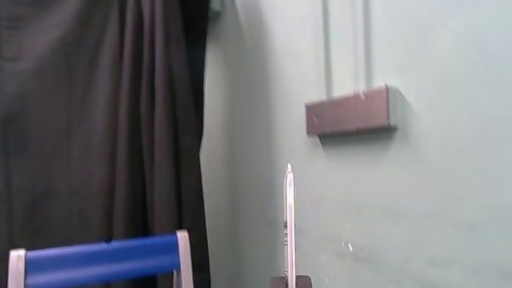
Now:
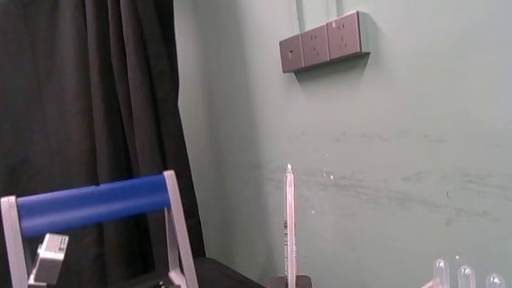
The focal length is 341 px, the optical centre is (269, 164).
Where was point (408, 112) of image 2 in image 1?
[436, 192]
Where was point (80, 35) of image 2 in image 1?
[114, 83]
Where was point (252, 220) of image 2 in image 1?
[264, 279]
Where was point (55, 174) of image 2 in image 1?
[72, 214]
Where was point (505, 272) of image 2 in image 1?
out of view
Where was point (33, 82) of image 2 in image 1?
[64, 123]
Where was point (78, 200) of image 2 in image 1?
[88, 258]
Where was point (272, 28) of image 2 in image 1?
[300, 90]
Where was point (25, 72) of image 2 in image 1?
[59, 113]
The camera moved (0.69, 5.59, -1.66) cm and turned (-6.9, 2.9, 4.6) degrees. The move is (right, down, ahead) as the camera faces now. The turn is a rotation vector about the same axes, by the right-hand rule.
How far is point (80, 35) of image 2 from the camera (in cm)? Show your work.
Same point in image 1: (114, 83)
Lens distortion: small
With the camera's turn undone = (114, 83) rotated by (6.9, -2.9, -4.6) degrees = (79, 50)
Disparity in y = 50 - 35 = 15 px
Pixels from centre = 50 - 164 = -114 px
Depth = (focal length * move down - pixels from centre * move ahead) / disparity = (341 * 5.59 - (-114) * (-1.66)) / 15 = (1906.19 - 189.24) / 15 = 1716.95 / 15 = 114.5 cm
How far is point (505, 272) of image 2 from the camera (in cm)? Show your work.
Same point in image 1: out of view, so can't triangulate
Depth by eye ~ 59.9 cm
